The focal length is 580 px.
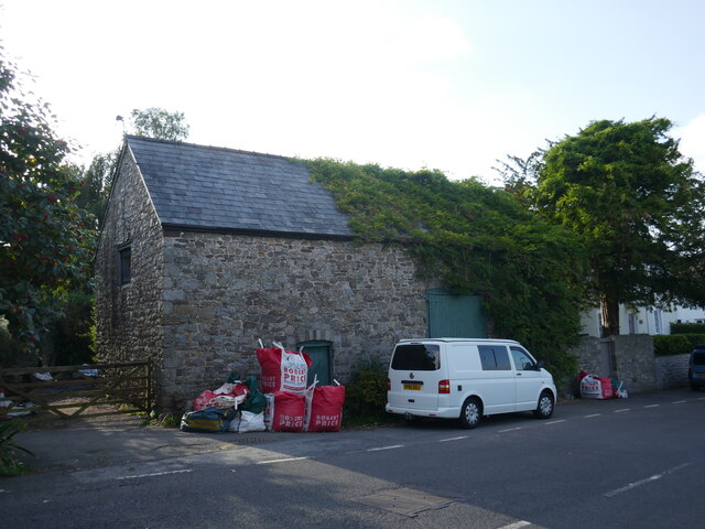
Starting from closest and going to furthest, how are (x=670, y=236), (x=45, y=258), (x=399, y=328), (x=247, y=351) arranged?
(x=45, y=258)
(x=247, y=351)
(x=399, y=328)
(x=670, y=236)

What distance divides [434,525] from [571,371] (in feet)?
46.0

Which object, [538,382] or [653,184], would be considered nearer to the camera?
[538,382]

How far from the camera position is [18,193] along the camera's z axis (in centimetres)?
847

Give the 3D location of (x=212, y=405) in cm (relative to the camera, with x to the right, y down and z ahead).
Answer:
(-286, 286, 1174)

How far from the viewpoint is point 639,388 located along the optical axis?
72.1ft

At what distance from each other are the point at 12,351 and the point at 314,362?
8.90m

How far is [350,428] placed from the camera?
41.4ft

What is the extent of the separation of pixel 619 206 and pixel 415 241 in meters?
8.90

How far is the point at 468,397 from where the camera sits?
12.2m

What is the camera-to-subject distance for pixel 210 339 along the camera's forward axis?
13273mm

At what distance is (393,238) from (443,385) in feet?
18.6

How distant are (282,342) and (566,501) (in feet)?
29.6

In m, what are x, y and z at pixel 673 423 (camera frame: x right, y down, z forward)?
(7.07, 3.51, 12.68)

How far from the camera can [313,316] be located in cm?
1481

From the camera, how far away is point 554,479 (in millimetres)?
7301

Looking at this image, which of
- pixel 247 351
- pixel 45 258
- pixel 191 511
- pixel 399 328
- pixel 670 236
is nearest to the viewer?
pixel 191 511

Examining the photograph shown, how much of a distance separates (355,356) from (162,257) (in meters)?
5.53

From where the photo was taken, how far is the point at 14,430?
8.89 meters

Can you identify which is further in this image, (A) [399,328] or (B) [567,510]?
(A) [399,328]

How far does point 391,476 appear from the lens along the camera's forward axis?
7.53 meters

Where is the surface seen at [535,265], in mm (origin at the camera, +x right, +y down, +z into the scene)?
(5833, 18, 18312)

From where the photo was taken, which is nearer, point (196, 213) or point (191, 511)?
point (191, 511)
